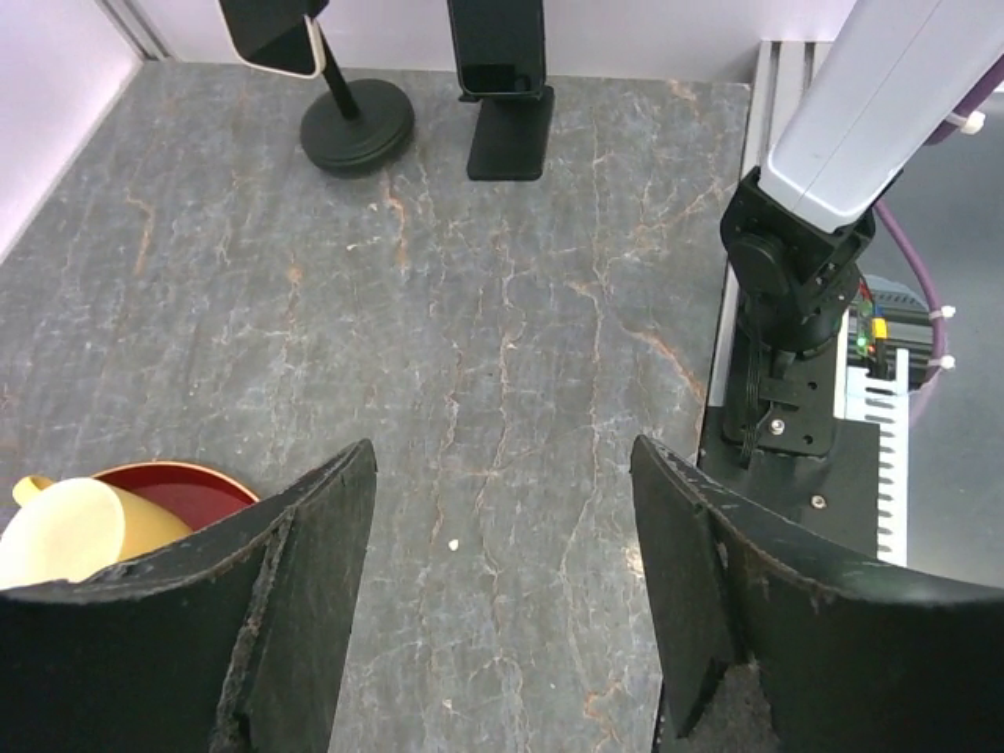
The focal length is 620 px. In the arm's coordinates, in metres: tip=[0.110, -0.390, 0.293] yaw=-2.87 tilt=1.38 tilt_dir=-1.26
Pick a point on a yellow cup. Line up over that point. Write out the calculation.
Yellow cup: pixel (74, 526)
Spot straight below the gripper: (588, 613)
Error right in the image ≈ -0.291 m
Error up in the image ≈ 0.040 m
Image right, in the arm's axes = (cos(yaw), sin(yaw)) = (cos(-2.87), sin(-2.87)) = (-0.963, -0.268)
Image up, in the arm's axes = (-sin(yaw), cos(yaw)) = (0.268, -0.963)
Move = error right × image right + error up × image up = -0.291 × (-0.963, -0.268) + 0.040 × (0.268, -0.963) = (0.291, 0.039) m
Goal = tip + move = (0.110, -0.390) + (0.291, 0.039) = (0.401, -0.351) m
Length of the move = √(0.291² + 0.039²) = 0.294 m
Lined up already (within 0.02 m)? 0.294 ≥ 0.02, so no
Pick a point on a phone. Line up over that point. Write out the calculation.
Phone: pixel (496, 32)
Spot straight below the gripper: (588, 613)
Error right in the image ≈ -0.039 m
Error up in the image ≈ 0.421 m
Image right, in the arm's axes = (cos(yaw), sin(yaw)) = (cos(-2.87), sin(-2.87)) = (-0.963, -0.268)
Image up, in the arm's axes = (-sin(yaw), cos(yaw)) = (0.268, -0.963)
Move = error right × image right + error up × image up = -0.039 × (-0.963, -0.268) + 0.421 × (0.268, -0.963) = (0.150, -0.395) m
Goal = tip + move = (0.110, -0.390) + (0.150, -0.395) = (0.260, -0.785) m
Length of the move = √(0.150² + (-0.395)²) = 0.423 m
Lined up already (within 0.02 m)? 0.423 ≥ 0.02, so no
